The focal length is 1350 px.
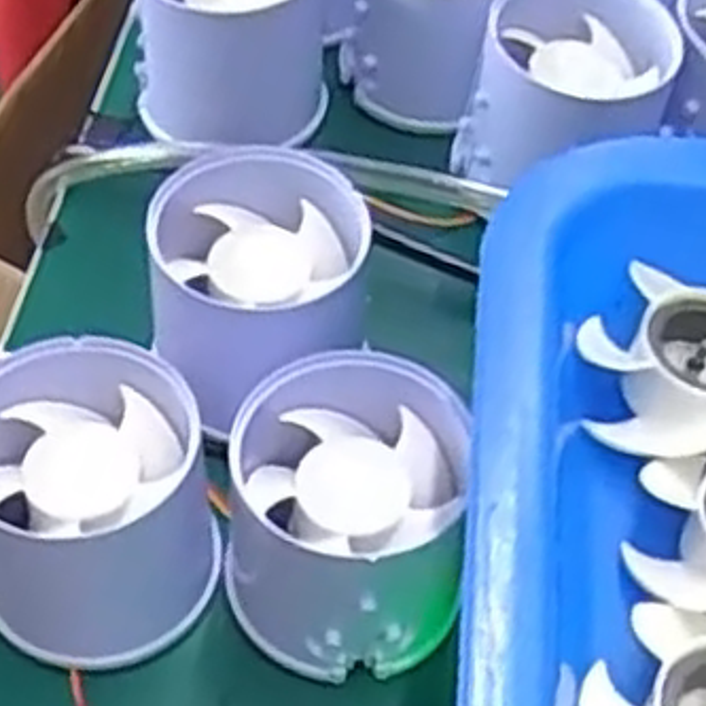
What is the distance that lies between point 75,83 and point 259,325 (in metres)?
0.753

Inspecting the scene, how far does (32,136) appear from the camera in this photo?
1060 millimetres

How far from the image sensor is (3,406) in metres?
0.295

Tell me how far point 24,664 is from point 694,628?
15.4 cm

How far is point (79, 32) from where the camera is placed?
3.181 feet

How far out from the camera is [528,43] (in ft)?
1.238

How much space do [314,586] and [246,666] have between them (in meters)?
0.039

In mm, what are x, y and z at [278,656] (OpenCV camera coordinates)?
(-17, 69, 302)

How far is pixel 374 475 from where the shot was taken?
0.291m

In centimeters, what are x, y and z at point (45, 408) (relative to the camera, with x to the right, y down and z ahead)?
(-6.7, 1.2, 29.6)

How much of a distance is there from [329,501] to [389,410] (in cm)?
2.5

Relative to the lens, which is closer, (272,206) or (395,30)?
(272,206)

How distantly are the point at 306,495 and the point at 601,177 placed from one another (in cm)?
9.0

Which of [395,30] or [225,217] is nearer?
[225,217]

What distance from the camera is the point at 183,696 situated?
0.299 metres

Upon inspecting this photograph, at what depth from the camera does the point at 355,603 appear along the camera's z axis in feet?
0.903

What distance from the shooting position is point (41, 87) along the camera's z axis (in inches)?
40.37

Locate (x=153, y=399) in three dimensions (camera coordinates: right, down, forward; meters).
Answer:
(-0.044, 0.010, 0.296)

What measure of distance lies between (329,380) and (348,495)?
0.026 meters

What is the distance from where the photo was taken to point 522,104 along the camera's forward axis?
361mm
